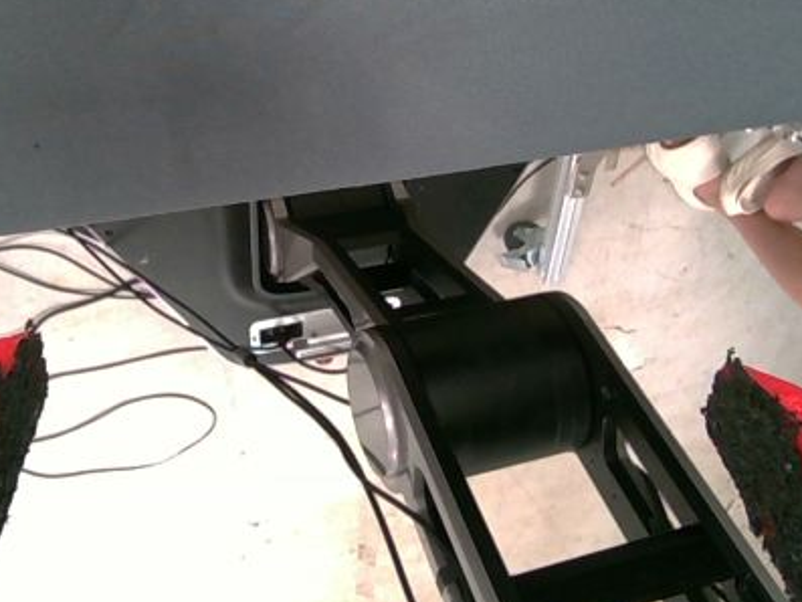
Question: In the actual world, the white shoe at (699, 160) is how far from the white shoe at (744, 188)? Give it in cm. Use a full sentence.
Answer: Between the white shoe at (699, 160) and the white shoe at (744, 188), the distance is 12.3 cm.

